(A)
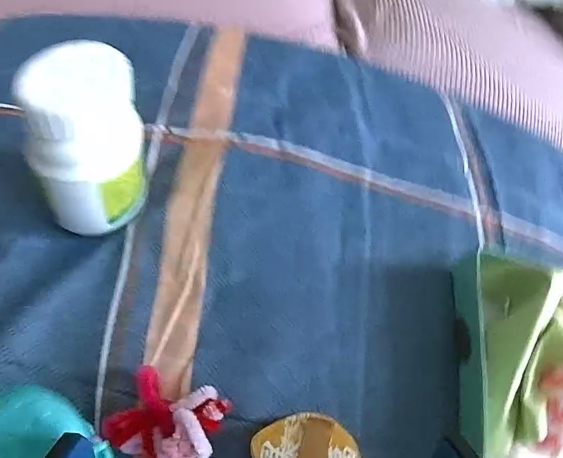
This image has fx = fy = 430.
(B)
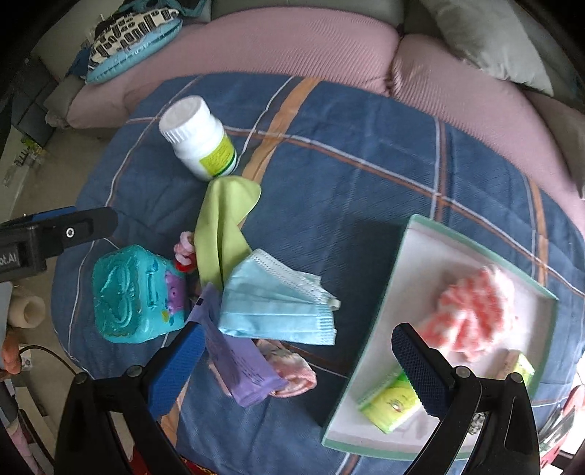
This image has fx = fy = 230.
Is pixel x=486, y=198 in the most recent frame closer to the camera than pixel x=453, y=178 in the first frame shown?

Yes.

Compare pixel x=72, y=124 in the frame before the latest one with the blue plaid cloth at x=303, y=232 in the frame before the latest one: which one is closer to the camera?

Pixel x=72, y=124 in the frame before the latest one.

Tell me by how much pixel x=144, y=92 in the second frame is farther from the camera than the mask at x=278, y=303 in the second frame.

23.1 cm.

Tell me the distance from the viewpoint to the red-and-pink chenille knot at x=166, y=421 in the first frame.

16.5 cm.

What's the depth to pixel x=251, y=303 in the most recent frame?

16.2 cm.

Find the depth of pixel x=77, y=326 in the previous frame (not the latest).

19.3 cm.

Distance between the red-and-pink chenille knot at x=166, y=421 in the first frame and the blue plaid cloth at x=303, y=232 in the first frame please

13.4 cm.

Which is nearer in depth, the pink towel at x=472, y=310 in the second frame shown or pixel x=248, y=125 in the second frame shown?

The pink towel at x=472, y=310 in the second frame shown.

